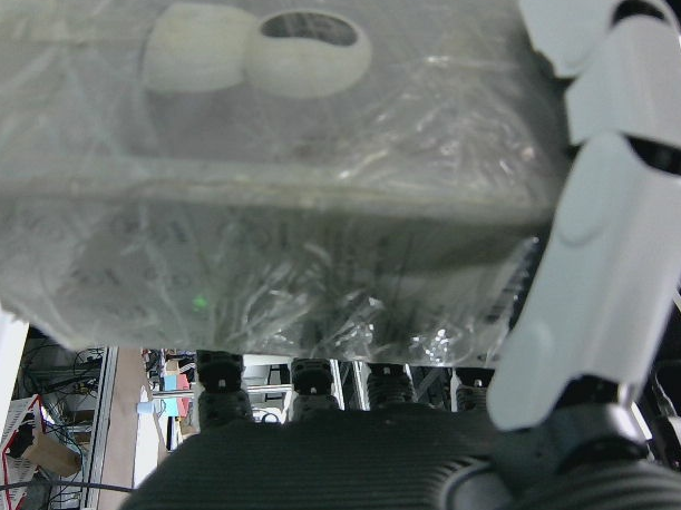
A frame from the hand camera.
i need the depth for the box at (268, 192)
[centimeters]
10.5 cm
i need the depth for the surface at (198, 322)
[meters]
0.150 m
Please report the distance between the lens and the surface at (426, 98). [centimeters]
11.6 cm
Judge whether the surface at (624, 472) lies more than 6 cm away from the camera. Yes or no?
Yes
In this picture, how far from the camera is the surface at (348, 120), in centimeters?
11.4 cm
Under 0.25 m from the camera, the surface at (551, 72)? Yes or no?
Yes
